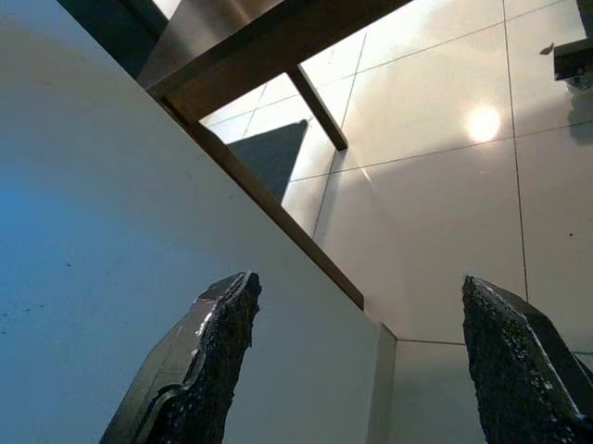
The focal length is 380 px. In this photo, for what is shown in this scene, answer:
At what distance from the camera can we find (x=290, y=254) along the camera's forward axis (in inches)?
21.62

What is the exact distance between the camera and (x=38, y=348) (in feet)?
0.86

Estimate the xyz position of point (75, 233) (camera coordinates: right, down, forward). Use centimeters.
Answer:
(-17.9, 1.1, 29.7)

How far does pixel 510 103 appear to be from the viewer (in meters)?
1.00

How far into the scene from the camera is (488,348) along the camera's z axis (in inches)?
3.67

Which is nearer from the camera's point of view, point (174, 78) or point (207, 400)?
point (207, 400)

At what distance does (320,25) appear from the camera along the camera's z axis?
0.43 m

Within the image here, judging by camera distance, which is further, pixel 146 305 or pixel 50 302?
pixel 146 305

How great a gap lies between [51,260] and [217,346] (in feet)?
0.85

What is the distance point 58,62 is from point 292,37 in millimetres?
247

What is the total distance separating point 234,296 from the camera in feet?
0.32

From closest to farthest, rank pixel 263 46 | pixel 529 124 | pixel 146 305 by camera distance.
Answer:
pixel 146 305
pixel 263 46
pixel 529 124

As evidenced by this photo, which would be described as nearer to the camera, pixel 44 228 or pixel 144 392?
pixel 144 392

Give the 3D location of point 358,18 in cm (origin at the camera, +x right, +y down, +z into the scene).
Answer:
(6.8, -23.5, 43.2)

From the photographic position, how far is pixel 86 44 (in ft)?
1.09

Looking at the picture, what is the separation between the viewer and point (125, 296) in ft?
1.05

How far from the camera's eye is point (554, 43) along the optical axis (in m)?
1.04

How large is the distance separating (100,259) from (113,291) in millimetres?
29

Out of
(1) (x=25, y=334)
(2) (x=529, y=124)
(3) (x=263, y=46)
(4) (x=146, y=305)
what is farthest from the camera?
(2) (x=529, y=124)

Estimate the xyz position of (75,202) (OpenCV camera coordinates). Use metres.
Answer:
(-0.182, -0.014, 0.301)

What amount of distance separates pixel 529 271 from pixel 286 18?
0.68 metres

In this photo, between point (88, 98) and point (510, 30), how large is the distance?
1301mm

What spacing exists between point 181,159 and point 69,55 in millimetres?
133
